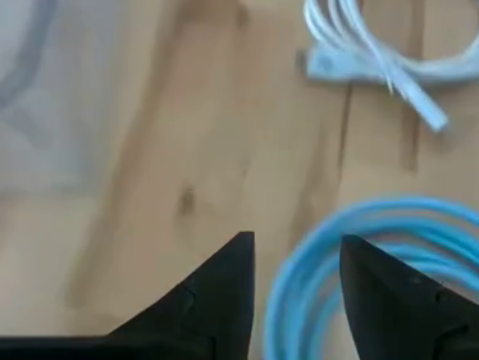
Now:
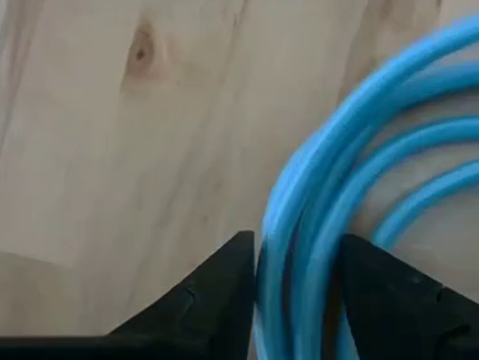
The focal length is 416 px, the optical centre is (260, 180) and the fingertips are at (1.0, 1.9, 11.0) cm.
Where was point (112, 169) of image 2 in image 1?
[167, 263]
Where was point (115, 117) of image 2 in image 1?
[170, 234]
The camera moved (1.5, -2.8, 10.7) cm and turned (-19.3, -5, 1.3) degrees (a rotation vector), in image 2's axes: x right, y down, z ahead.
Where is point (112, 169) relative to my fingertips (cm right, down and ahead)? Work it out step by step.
Same point in image 1: (167, 263)
Lens distortion: small
Without the rotation = (167, 263) rotated by (19.3, 5, -1.3) degrees = (206, 123)
Shift in x = 206 - 112 = 94 px
Pixels from centre = 206 - 260 = -54 px
Depth = (focal length · move right - pixels from centre · move ahead) / shift = (416 · 1.5 - (-54) · 10.7) / 94 = (624 - (-577.8)) / 94 = 1201.8 / 94 = 12.8 cm
Right of the camera = (x - centre x) · depth / focal length = (112 - 260) · 12.8 / 416 = -4.6 cm
Down from the camera = (y - centre y) · depth / focal length = (169 - 180) · 12.8 / 416 = -0.3 cm
Offset = (right, down, depth) - fingertips = (-4.6, -0.3, 12.8) - (1.0, 1.9, 11.0) = (-5.6, -2.2, 1.8) cm
Is that point where the fingertips would close? no
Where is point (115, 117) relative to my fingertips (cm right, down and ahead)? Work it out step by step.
Same point in image 1: (170, 234)
Lens distortion: small
Without the rotation = (170, 234) rotated by (19.3, 5, -1.3) degrees = (206, 94)
Shift in x = 206 - 115 = 91 px
Pixels from centre = 206 - 260 = -54 px
Depth = (focal length · move right - pixels from centre · move ahead) / shift = (416 · 1.5 - (-54) · 10.7) / 91 = (624 - (-577.8)) / 91 = 1201.8 / 91 = 13.2 cm
Right of the camera = (x - centre x) · depth / focal length = (115 - 260) · 13.2 / 416 = -4.6 cm
Down from the camera = (y - centre y) · depth / focal length = (117 - 180) · 13.2 / 416 = -2.0 cm
Offset = (right, down, depth) - fingertips = (-4.6, -2.0, 13.2) - (1.0, 1.9, 11.0) = (-5.6, -3.9, 2.2) cm
Is that point where the fingertips would close? no
